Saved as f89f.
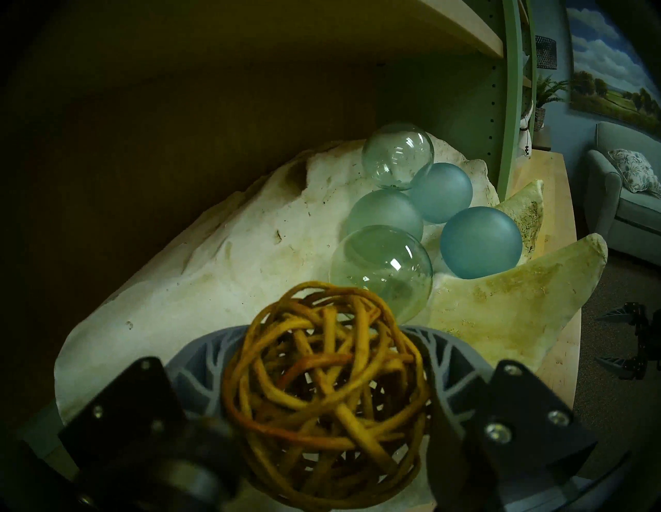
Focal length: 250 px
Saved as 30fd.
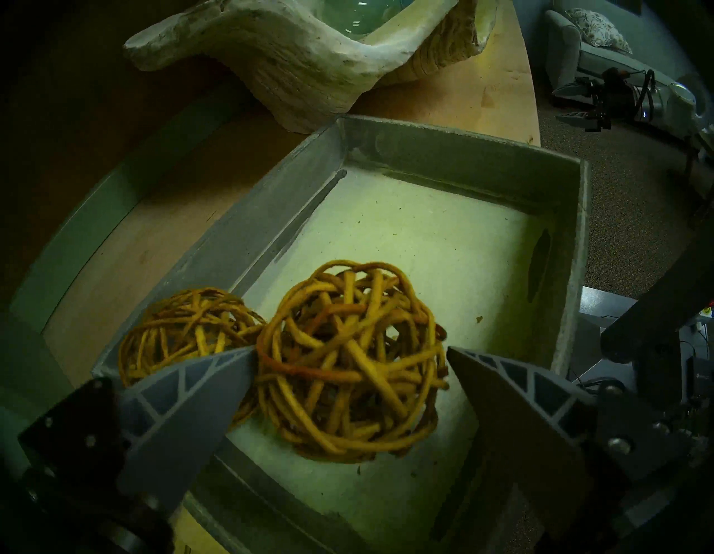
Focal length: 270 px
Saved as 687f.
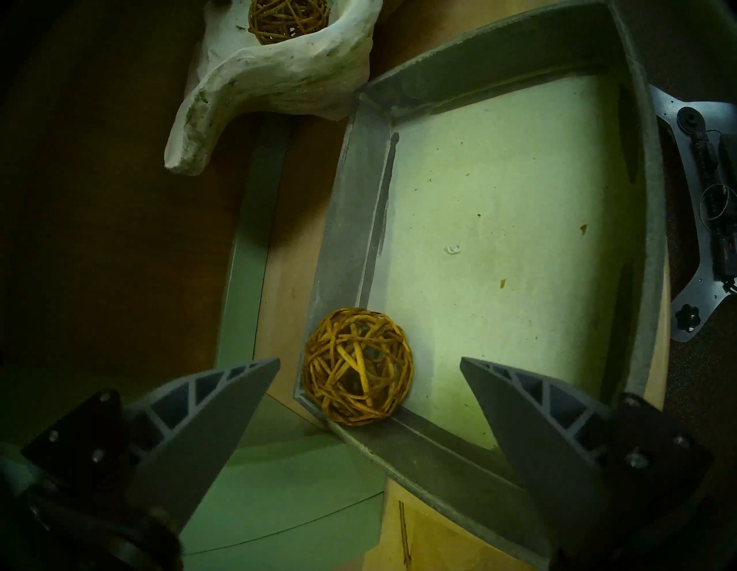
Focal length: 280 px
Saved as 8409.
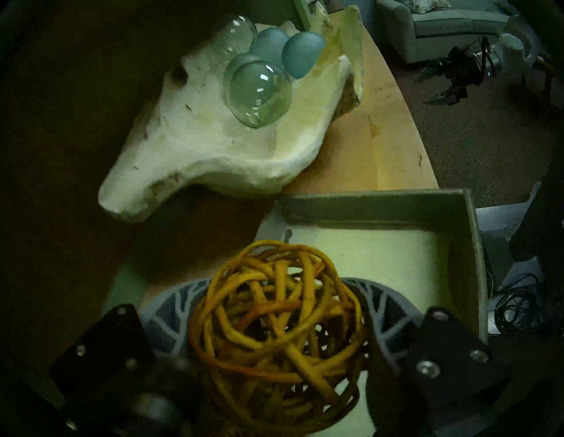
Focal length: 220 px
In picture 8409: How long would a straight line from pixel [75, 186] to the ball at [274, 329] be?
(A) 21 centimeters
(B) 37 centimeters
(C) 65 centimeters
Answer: B
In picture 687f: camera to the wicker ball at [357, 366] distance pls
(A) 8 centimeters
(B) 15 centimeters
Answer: B
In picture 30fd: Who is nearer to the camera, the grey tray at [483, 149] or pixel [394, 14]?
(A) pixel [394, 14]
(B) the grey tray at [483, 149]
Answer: B
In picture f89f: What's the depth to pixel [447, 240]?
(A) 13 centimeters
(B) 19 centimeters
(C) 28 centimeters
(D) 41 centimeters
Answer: C
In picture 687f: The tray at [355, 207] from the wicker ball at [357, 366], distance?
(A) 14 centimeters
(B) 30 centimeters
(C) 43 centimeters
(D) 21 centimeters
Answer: A
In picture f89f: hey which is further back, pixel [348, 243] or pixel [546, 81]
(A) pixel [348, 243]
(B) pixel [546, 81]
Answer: B
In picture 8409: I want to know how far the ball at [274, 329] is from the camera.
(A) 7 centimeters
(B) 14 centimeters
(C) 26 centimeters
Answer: A
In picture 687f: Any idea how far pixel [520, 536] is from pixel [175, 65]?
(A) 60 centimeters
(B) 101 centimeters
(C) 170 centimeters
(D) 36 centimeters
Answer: A
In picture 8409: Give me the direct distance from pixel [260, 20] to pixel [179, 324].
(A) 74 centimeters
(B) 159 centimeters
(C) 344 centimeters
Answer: A
